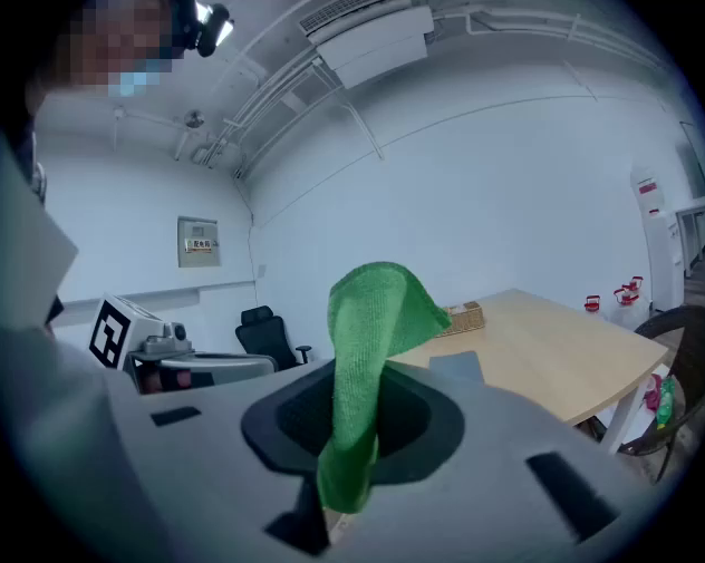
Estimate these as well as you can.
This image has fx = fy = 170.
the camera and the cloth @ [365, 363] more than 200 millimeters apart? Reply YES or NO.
NO
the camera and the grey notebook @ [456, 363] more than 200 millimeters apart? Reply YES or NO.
YES
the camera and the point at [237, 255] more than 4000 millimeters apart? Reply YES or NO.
NO
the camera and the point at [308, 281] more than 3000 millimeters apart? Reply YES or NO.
NO
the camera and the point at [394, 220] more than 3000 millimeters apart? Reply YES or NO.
NO
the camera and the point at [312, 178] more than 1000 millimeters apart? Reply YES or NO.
YES
